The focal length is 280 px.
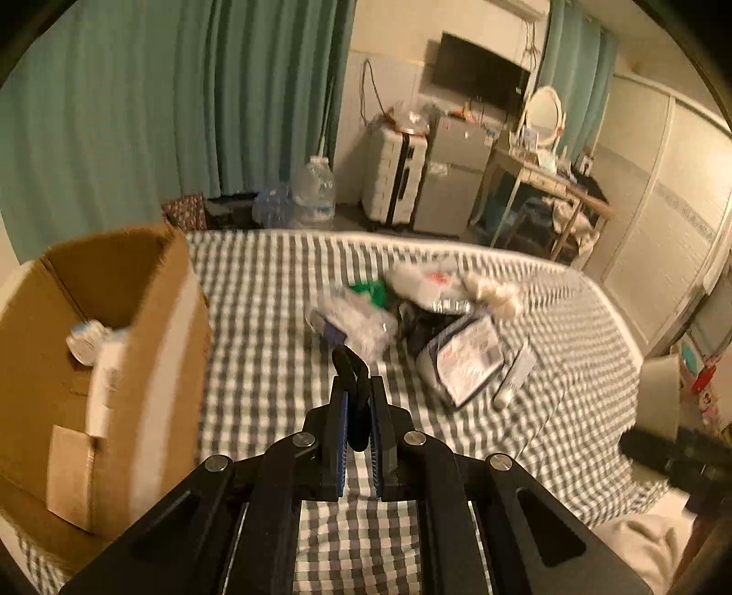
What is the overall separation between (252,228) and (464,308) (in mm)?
1383

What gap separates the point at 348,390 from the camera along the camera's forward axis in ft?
0.388

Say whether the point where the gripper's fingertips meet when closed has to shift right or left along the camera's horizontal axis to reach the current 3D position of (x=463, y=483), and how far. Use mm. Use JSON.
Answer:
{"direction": "right", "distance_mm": 29}

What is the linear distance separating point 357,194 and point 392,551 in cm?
195.1

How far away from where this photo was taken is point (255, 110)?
1.384 m

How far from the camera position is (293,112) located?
56.35 inches

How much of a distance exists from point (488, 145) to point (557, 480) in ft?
5.565

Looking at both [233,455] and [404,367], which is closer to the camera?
[233,455]

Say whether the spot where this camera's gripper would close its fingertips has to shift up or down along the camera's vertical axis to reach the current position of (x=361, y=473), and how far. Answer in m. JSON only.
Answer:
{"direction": "down", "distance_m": 0.111}

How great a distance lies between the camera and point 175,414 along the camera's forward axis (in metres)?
0.163

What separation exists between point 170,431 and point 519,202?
1.917 metres

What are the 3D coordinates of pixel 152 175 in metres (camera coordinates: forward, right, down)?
(0.891, -0.893, -0.601)

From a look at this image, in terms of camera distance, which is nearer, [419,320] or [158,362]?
[158,362]

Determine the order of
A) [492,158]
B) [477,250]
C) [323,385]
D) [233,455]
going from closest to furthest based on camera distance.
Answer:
[233,455]
[323,385]
[477,250]
[492,158]

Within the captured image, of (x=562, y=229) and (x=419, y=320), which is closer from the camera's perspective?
(x=419, y=320)

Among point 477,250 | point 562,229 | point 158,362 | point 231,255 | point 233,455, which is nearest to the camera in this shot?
point 158,362

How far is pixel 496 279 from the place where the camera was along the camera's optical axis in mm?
431

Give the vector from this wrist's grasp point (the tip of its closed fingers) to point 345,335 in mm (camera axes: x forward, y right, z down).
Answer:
(155, -11, -12)

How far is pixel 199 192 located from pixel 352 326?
1.817 metres

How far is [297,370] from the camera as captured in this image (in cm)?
29.2

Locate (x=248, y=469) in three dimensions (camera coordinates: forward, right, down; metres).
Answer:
(0.072, -0.033, 0.048)

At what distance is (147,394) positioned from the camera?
0.129 meters

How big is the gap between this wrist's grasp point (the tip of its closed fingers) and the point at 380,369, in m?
0.181

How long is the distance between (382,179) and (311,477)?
5.198 ft

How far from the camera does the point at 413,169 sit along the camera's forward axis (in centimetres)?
139.6

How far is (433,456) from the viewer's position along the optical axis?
72mm

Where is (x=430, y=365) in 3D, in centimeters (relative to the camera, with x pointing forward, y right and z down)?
(27.6, 7.5, 5.3)
